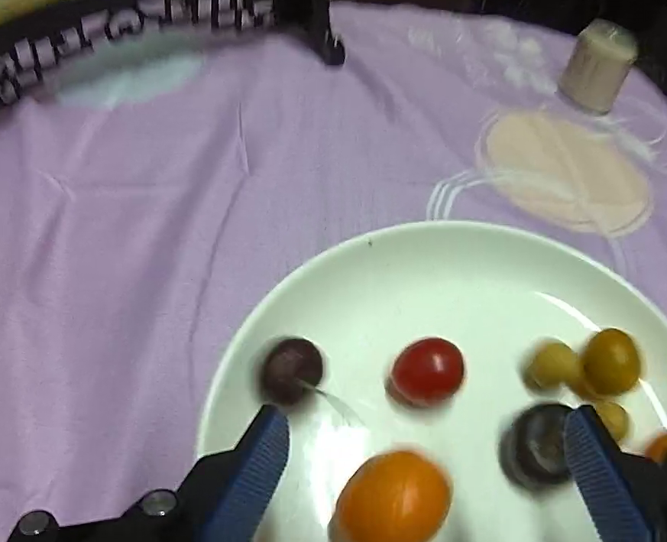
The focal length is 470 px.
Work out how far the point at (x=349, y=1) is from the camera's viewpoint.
98.5 cm

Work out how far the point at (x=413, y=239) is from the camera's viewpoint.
24.0 cm

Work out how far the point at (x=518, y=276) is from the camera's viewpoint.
24.6 cm

